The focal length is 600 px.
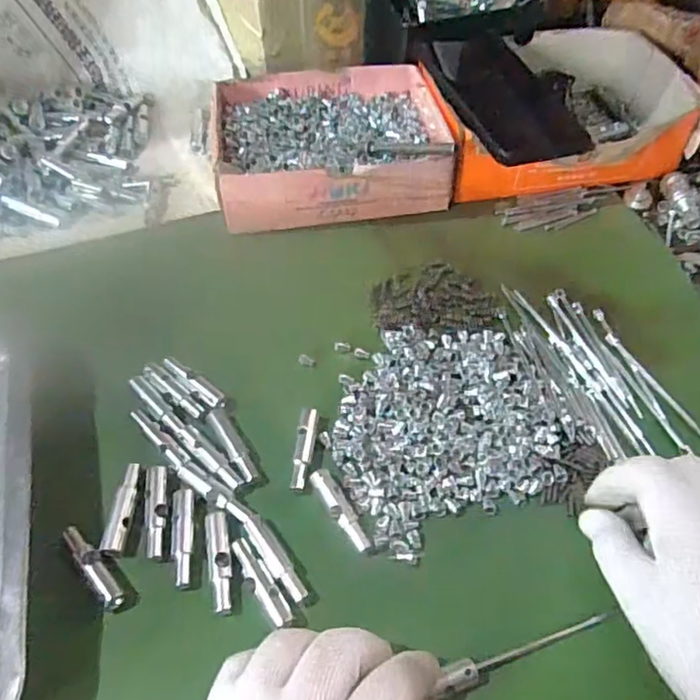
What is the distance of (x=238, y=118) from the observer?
490 mm

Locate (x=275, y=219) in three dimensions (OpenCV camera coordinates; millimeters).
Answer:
(-56, -98, 451)

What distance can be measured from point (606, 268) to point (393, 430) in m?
0.205

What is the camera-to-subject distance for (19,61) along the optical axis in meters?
0.529

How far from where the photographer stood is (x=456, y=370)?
380 millimetres

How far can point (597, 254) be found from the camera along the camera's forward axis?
44.1 cm

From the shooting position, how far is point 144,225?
1.520 ft

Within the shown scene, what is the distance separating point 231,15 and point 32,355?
36.0cm

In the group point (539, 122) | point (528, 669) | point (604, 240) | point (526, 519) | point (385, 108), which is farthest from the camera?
point (539, 122)

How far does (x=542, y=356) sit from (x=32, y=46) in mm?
491

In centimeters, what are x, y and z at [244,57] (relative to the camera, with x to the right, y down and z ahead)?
(-9.7, -27.0, 55.5)

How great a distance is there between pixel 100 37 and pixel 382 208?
1.071 feet

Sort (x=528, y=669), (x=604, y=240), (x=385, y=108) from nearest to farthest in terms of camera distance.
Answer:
(x=528, y=669) < (x=604, y=240) < (x=385, y=108)

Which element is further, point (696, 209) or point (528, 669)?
point (696, 209)

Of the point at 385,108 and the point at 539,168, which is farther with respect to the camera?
the point at 385,108

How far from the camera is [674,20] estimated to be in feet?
1.718

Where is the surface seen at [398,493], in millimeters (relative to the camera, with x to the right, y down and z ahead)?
(27, 80, 335)

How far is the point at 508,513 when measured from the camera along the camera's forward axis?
329mm

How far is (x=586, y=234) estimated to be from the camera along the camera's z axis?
455mm

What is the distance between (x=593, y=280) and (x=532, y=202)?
90 mm

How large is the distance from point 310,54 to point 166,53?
0.477 ft

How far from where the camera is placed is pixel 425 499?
334mm
